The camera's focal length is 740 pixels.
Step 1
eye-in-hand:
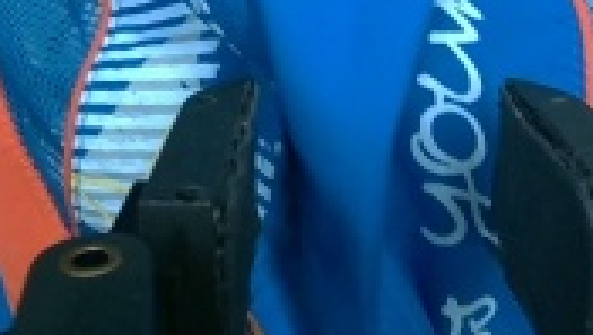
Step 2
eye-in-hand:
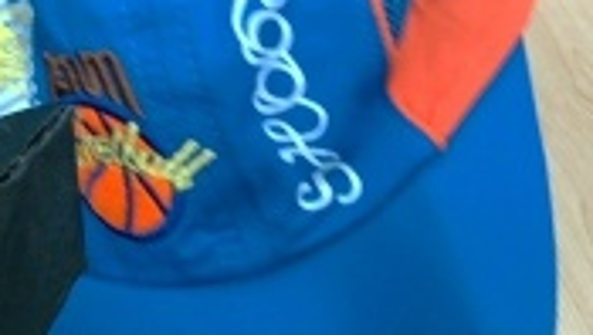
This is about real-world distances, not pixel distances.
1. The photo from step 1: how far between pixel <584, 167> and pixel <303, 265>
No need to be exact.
5 cm
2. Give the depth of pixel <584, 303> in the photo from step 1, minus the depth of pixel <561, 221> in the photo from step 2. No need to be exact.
-30 cm
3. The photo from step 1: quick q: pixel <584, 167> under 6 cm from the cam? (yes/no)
no
